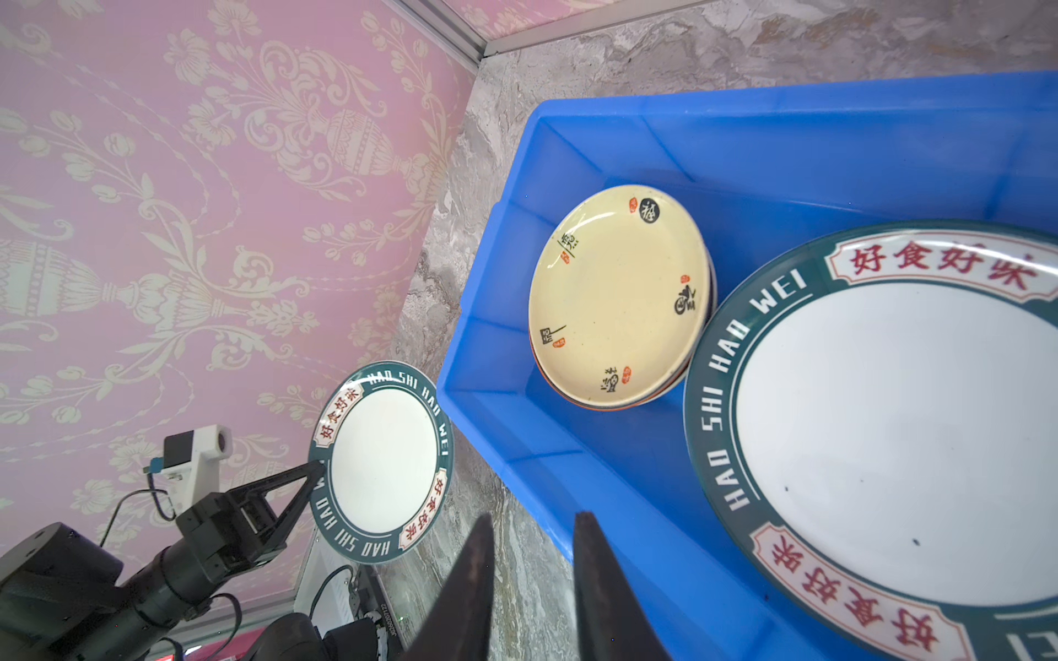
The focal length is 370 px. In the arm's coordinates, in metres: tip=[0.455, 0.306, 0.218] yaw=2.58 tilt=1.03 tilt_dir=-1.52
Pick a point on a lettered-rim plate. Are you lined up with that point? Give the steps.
Lettered-rim plate: at (365, 547)
Spot straight below the gripper: (735, 485)
Offset right in the image ≈ -0.331 m
Offset up in the image ≈ -0.065 m
Image right, in the arm's axes = (cos(yaw), sin(yaw)) = (cos(2.58), sin(2.58)) = (-0.846, 0.533)
Image up, in the arm's axes = (-sin(yaw), cos(yaw)) = (-0.533, -0.846)
Move = offset right × image right + offset up × image up = -0.331 × (-0.846, 0.533) + (-0.065) × (-0.533, -0.846) = (0.315, -0.121) m
Goal = tip + move = (0.455, 0.306) + (0.315, -0.121) = (0.770, 0.185) m
Distance to move = √(0.315² + (-0.121)²) = 0.337 m
Lined up (within 0.02 m)? 0.337 ≥ 0.02, so no
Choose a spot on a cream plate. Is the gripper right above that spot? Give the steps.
Cream plate: at (622, 290)
Spot straight below the gripper: (735, 485)
Offset right in the image ≈ -0.057 m
Offset up in the image ≈ 0.127 m
Image right, in the arm's axes = (cos(yaw), sin(yaw)) = (cos(2.58), sin(2.58)) = (-0.846, 0.533)
Image up, in the arm's axes = (-sin(yaw), cos(yaw)) = (-0.533, -0.846)
Move = offset right × image right + offset up × image up = -0.057 × (-0.846, 0.533) + 0.127 × (-0.533, -0.846) = (-0.019, -0.138) m
Goal = tip + move = (0.455, 0.306) + (-0.019, -0.138) = (0.436, 0.168) m
Distance to move = √((-0.019)² + (-0.138)²) = 0.139 m
Lined up (within 0.02 m)? 0.139 ≥ 0.02, so no
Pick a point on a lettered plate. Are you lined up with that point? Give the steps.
Lettered plate: at (383, 428)
Spot straight below the gripper: (735, 485)
Offset right in the image ≈ -0.324 m
Offset up in the image ≈ 0.041 m
Image right, in the arm's axes = (cos(yaw), sin(yaw)) = (cos(2.58), sin(2.58)) = (-0.846, 0.533)
Image up, in the arm's axes = (-sin(yaw), cos(yaw)) = (-0.533, -0.846)
Move = offset right × image right + offset up × image up = -0.324 × (-0.846, 0.533) + 0.041 × (-0.533, -0.846) = (0.252, -0.207) m
Goal = tip + move = (0.455, 0.306) + (0.252, -0.207) = (0.707, 0.099) m
Distance to move = √(0.252² + (-0.207)²) = 0.326 m
Lined up (within 0.02 m)? 0.326 ≥ 0.02, so no
